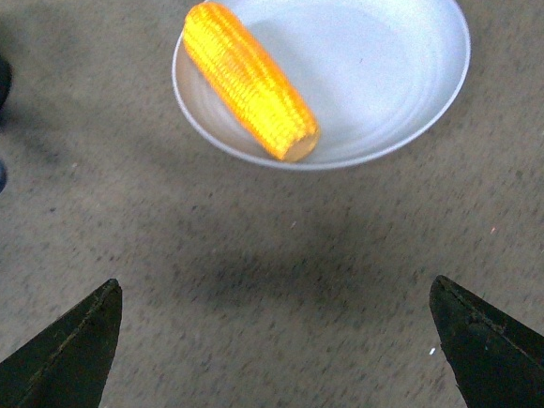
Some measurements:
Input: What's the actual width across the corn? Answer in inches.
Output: 1.8
